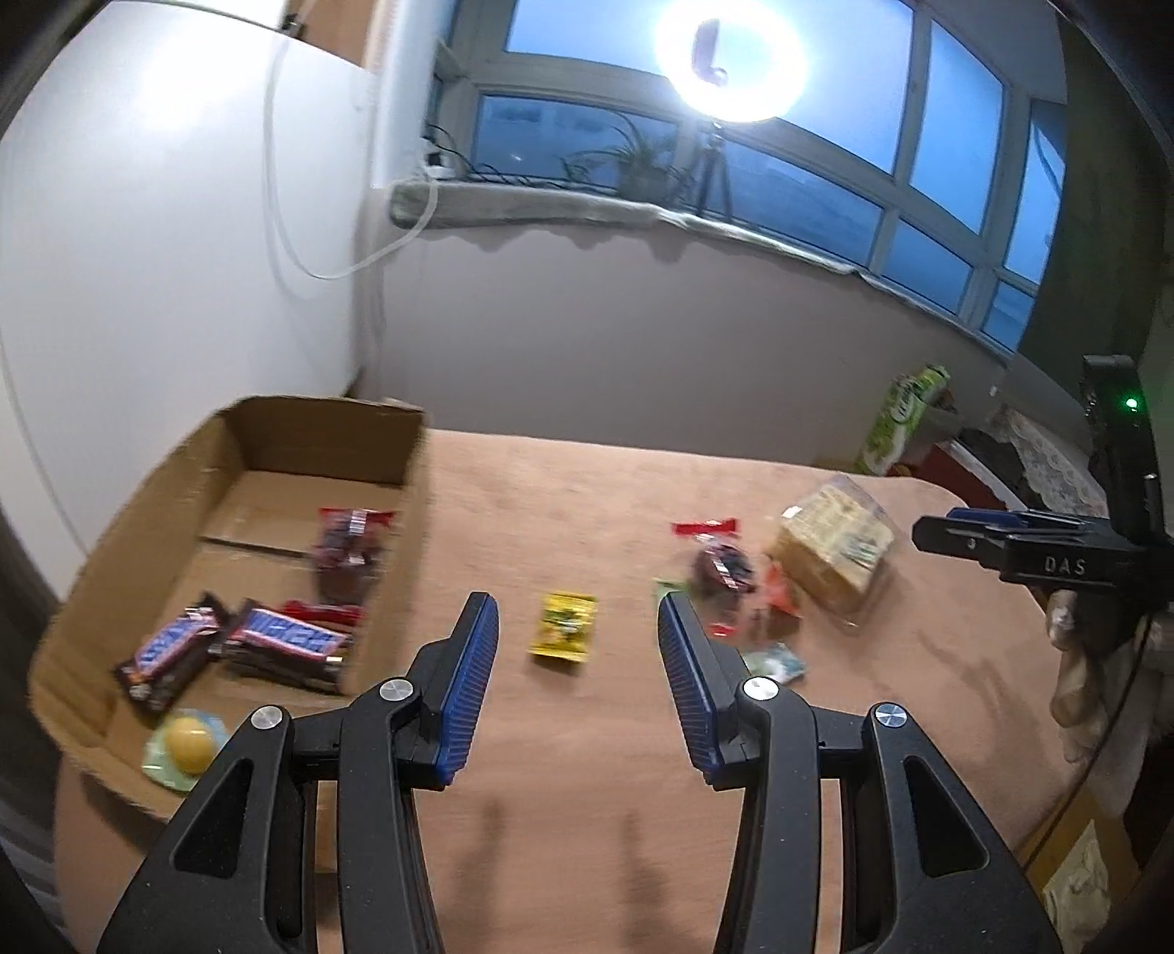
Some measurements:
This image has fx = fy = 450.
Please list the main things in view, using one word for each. Box, snacks, table, gripper, windows, light, plant, wall, cable
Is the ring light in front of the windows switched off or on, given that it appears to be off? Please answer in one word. On
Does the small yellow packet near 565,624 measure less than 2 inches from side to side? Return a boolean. True
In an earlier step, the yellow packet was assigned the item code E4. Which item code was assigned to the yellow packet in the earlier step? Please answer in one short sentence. The yellow packet was assigned the item code E4.
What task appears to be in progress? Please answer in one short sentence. Packaged snacks appear to be being sorted from the table into an open container.
